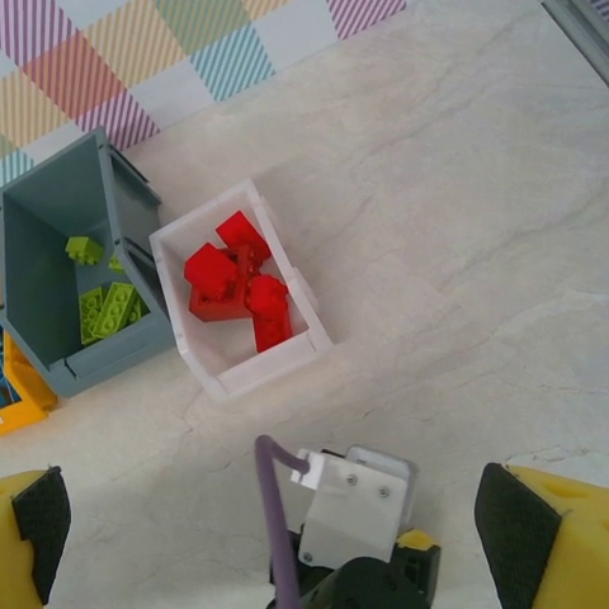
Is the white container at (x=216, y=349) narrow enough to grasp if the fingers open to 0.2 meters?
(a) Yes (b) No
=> a
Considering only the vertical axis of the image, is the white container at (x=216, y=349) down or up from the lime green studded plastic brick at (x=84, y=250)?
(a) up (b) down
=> b
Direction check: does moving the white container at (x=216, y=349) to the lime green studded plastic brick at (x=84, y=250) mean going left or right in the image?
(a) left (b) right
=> a
